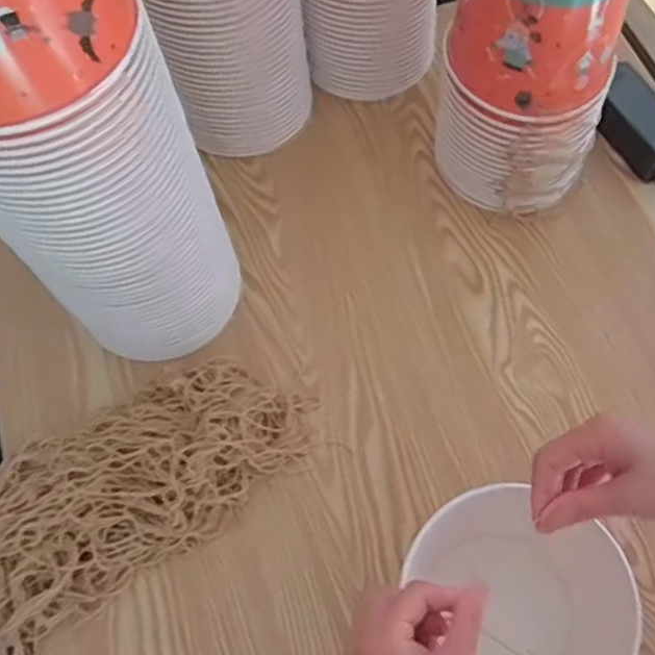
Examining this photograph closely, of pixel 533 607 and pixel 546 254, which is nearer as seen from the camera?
pixel 533 607

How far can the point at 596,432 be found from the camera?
369 millimetres

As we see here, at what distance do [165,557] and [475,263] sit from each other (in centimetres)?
41.6

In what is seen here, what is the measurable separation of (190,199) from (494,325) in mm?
314

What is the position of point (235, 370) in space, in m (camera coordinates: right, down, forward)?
(-0.086, 0.042, 0.677)

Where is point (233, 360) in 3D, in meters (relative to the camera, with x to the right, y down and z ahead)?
(-0.089, 0.033, 0.682)

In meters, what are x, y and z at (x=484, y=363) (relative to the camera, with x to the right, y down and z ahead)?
(0.157, 0.036, 0.669)

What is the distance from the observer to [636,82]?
0.742 meters

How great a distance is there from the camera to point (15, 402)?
687 mm

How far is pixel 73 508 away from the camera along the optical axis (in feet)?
1.906

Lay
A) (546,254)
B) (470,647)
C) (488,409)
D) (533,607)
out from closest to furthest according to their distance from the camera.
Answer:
(470,647) < (533,607) < (488,409) < (546,254)

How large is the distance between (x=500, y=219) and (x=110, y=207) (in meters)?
0.408

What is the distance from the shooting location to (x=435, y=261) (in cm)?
72.2

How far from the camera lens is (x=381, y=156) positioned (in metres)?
0.797

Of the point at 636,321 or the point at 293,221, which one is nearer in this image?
the point at 636,321

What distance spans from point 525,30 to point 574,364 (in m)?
0.309

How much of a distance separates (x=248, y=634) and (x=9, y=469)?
247 millimetres

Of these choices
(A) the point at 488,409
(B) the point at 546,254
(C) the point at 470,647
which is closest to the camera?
(C) the point at 470,647

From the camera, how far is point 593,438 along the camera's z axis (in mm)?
371

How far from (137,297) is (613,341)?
0.456 metres

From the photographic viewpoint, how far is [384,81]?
32.59 inches

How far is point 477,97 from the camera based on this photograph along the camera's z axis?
2.096ft

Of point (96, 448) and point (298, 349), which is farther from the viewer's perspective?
point (298, 349)
